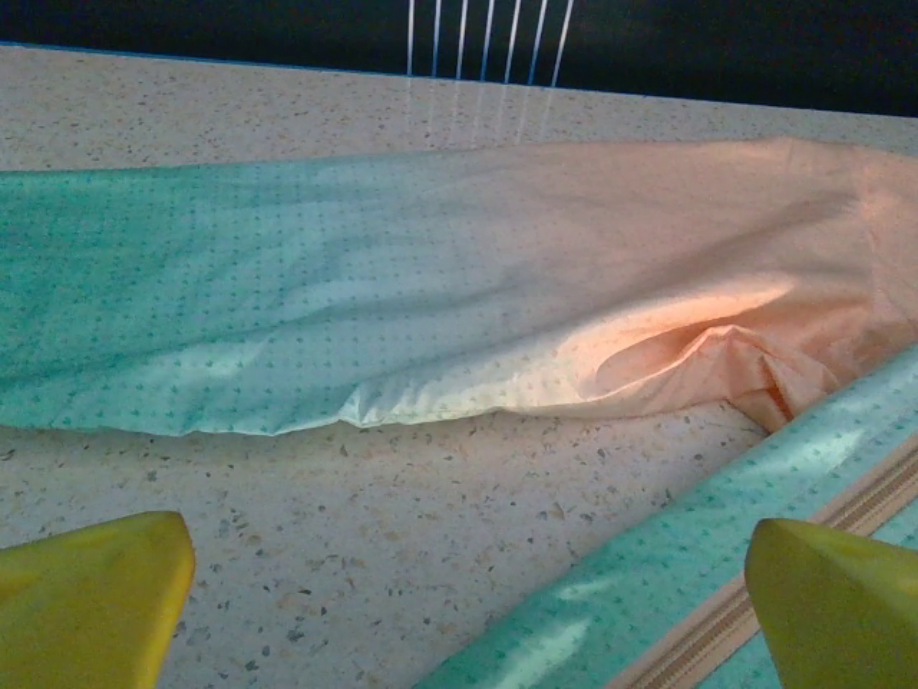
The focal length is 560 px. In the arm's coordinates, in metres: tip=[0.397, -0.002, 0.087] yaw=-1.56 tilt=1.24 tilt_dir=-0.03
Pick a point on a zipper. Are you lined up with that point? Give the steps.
Zipper: pixel (861, 495)
Where the gripper would land if it went straight down: (434, 665)
Offset right in the image ~ 0.137 m
Offset up in the image ~ 0.052 m
Image right, in the arm's axes = (cos(yaw), sin(yaw)) = (cos(-1.56), sin(-1.56)) = (0.011, -1.000)
Image up, in the arm's axes = (-sin(yaw), cos(yaw)) = (1.000, 0.011)
Move = offset right * image right + offset up * image up = 0.137 * (0.011, -1.000) + 0.052 * (1.000, 0.011) = (0.054, -0.136) m
New position = tip + move = (0.397, -0.002) + (0.054, -0.136) = (0.451, -0.138) m
Distance to move = sqrt(0.054**2 + (-0.136)**2) = 0.146 m
Lined up (within 0.02 m)? 0.146 >= 0.02, so no
